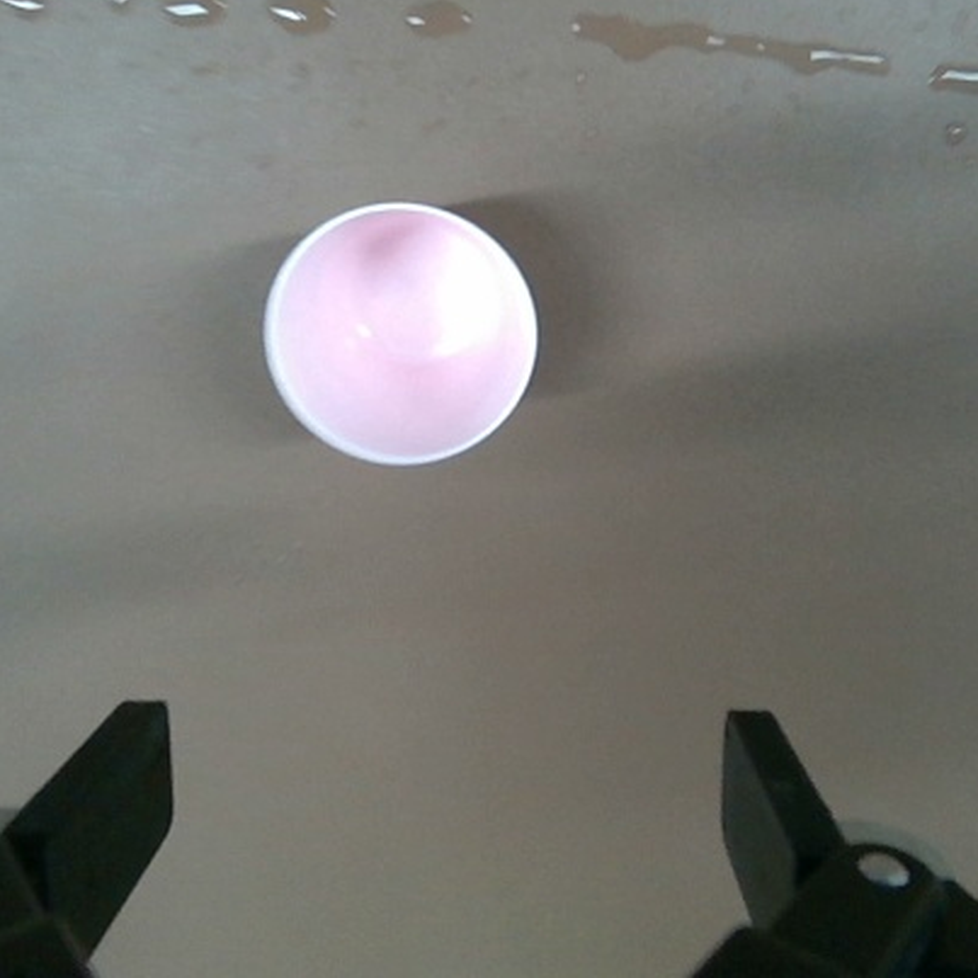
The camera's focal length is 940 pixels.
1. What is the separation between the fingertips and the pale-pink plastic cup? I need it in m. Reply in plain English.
Approximately 0.213 m.
